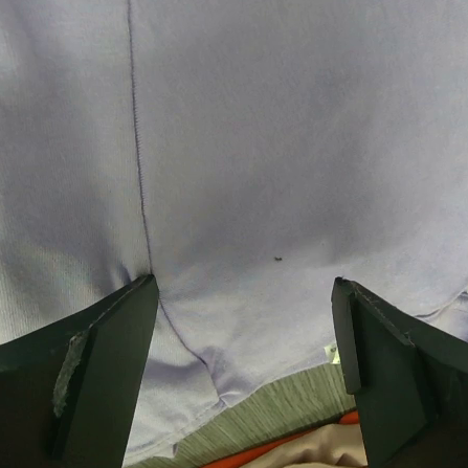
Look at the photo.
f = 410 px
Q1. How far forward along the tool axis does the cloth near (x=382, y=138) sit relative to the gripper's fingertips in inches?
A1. 1.2 in in the pointing direction.

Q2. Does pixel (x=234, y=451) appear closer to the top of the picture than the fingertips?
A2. No.

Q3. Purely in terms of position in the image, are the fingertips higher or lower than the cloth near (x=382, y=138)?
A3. In the image, the fingertips appear lower than the cloth near (x=382, y=138).

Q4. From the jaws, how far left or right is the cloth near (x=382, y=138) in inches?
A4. About 1.8 in to the right, I think.

